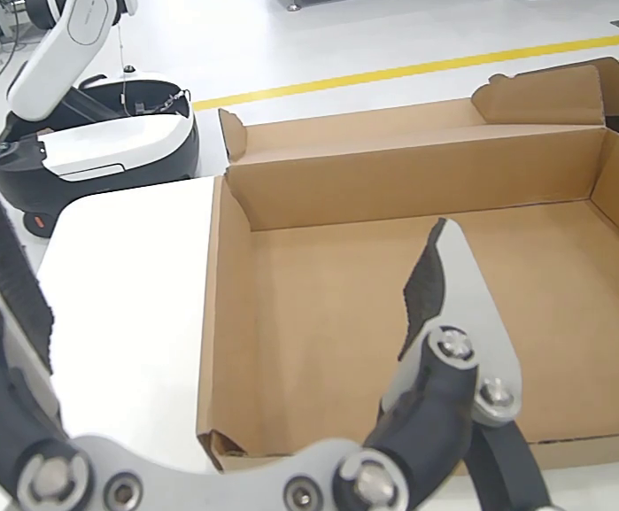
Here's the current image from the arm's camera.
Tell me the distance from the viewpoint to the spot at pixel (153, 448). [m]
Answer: 0.278m
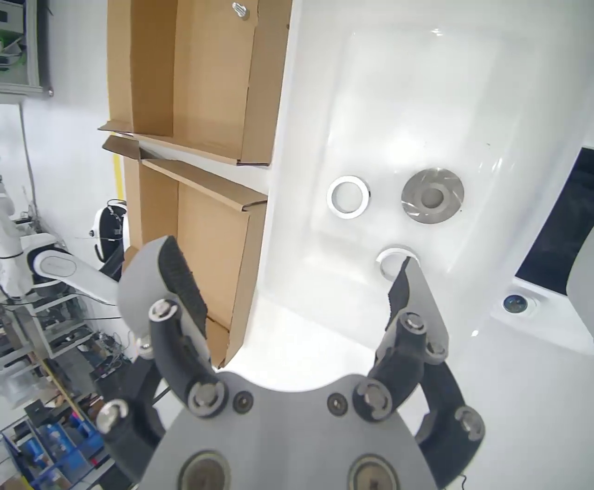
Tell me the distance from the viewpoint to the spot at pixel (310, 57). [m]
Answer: 0.241m
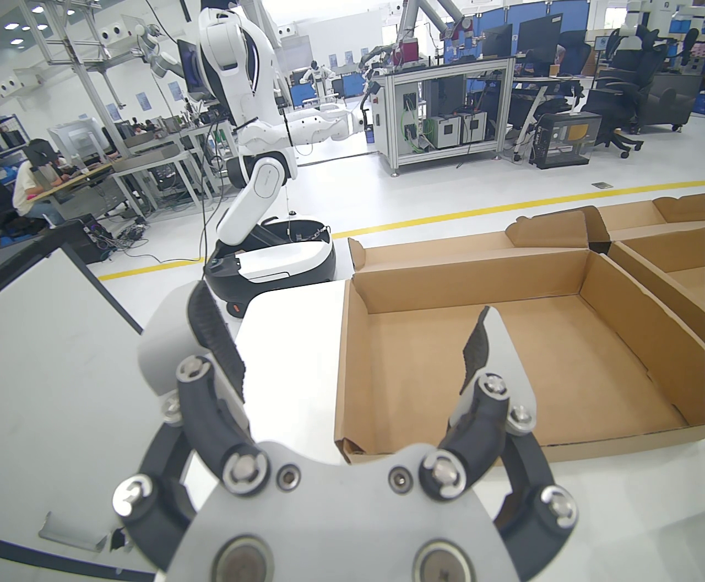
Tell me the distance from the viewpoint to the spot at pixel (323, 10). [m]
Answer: 3.834m
